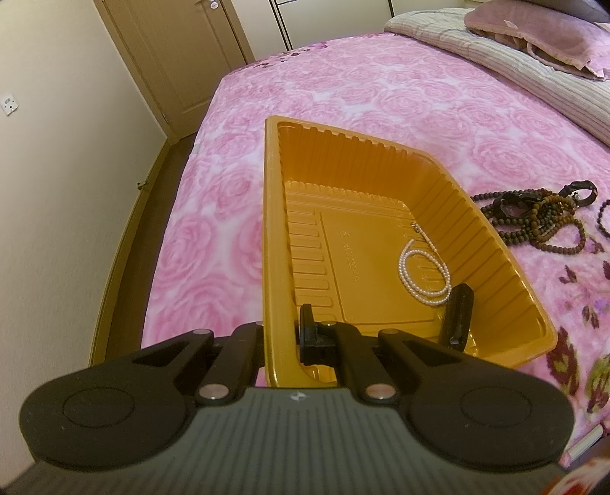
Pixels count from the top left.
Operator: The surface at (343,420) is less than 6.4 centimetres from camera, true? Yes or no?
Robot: yes
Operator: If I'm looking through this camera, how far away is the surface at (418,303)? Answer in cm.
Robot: I'd estimate 22 centimetres.
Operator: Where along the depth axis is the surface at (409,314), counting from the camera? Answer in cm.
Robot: Depth: 21 centimetres.
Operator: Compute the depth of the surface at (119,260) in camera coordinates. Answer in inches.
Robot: Maybe 51 inches.
